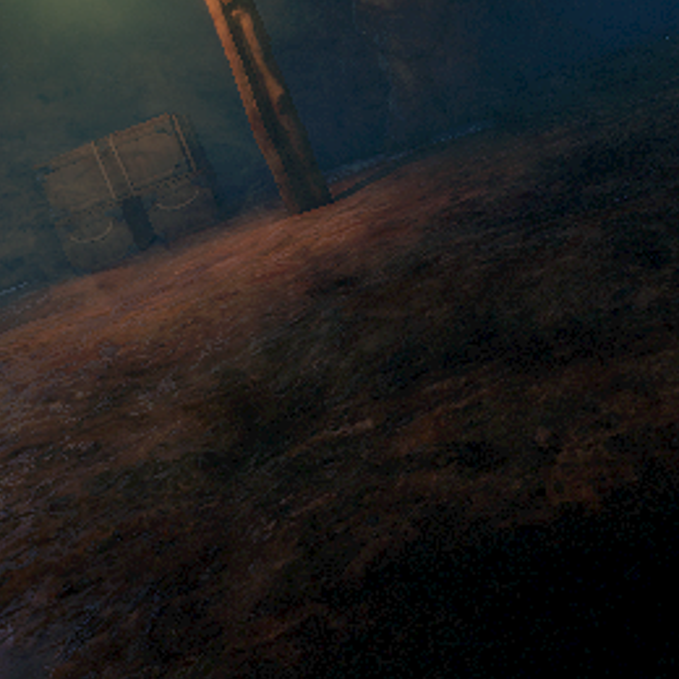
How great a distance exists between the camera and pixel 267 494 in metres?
3.10

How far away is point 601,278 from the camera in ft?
12.2

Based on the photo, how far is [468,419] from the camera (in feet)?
9.95

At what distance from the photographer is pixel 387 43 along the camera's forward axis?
1247 cm

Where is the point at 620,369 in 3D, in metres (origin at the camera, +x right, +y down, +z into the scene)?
(0.97, 0.09, 2.89)

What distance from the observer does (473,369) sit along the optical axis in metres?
3.39

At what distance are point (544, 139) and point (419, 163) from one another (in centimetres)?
235

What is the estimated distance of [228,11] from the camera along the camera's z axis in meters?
8.94

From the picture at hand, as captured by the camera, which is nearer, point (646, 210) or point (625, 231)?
point (625, 231)

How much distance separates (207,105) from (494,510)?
46.0 feet

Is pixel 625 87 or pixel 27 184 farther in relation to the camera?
pixel 27 184

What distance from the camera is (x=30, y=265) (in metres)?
14.2

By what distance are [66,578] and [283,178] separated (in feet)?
22.4

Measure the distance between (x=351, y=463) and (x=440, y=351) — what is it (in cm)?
81

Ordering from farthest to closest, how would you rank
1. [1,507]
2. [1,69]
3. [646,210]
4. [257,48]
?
[1,69]
[257,48]
[646,210]
[1,507]

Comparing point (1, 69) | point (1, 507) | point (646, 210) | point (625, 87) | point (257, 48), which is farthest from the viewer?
point (1, 69)

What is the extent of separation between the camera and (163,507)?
3.35 m

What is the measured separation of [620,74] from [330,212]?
192 inches

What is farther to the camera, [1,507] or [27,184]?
[27,184]

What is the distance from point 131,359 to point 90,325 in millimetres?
1911

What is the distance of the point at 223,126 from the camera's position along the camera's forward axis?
51.2ft

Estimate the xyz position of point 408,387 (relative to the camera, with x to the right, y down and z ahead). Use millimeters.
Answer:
(291, 168, 3489)

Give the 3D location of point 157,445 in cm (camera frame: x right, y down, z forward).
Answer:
(-80, 43, 400)
